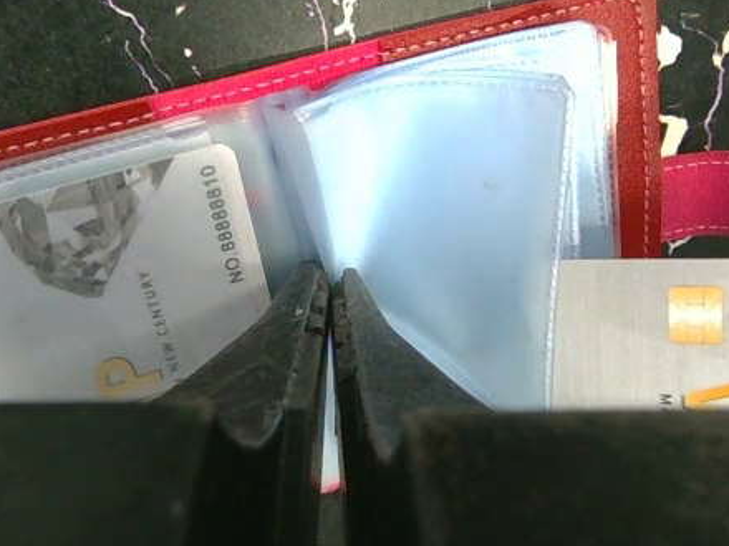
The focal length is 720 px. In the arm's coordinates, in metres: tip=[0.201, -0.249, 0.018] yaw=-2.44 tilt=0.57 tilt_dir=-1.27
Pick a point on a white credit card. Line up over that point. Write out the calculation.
White credit card: at (690, 335)
Going straight down, the gripper lands at: (322, 273)
Offset right in the image ≈ 0.054 m
Offset up in the image ≈ 0.004 m
Image right, in the arm's axes = (cos(yaw), sin(yaw)) = (cos(-2.44), sin(-2.44)) = (-0.764, -0.645)
Image up, in the arm's axes = (-sin(yaw), cos(yaw)) = (0.645, -0.764)
Move = offset right × image right + offset up × image up = 0.054 × (-0.764, -0.645) + 0.004 × (0.645, -0.764) = (-0.039, -0.038) m
Target = tip + move = (0.201, -0.249) + (-0.039, -0.038) = (0.162, -0.287) m
Distance to move = √((-0.039)² + (-0.038)²) = 0.054 m
Lined up to begin with (within 0.02 m)? 0.054 ≥ 0.02, so no
